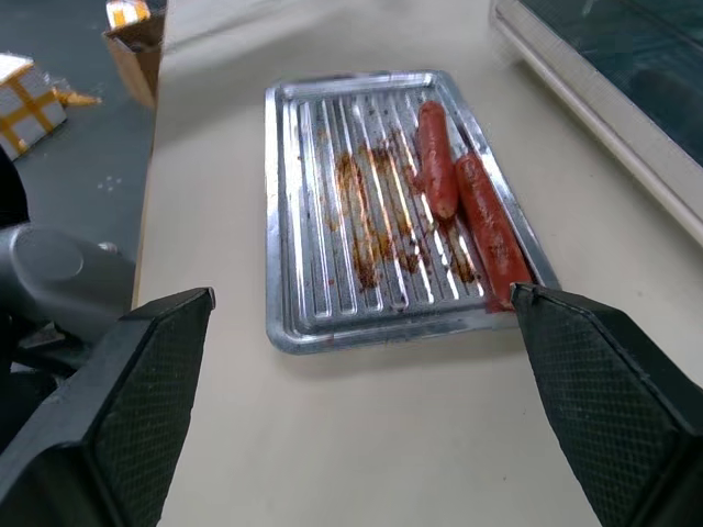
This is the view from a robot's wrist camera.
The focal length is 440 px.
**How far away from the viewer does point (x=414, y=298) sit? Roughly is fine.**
The camera is 21 cm from point (x=414, y=298).

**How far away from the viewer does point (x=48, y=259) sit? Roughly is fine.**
The camera is 40 cm from point (x=48, y=259).

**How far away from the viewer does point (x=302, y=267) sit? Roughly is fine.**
The camera is 22 cm from point (x=302, y=267).

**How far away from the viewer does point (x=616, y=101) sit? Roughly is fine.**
The camera is 23 cm from point (x=616, y=101).

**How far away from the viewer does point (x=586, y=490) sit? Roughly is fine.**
The camera is 7 cm from point (x=586, y=490).

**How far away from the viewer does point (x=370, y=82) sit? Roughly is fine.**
The camera is 32 cm from point (x=370, y=82).

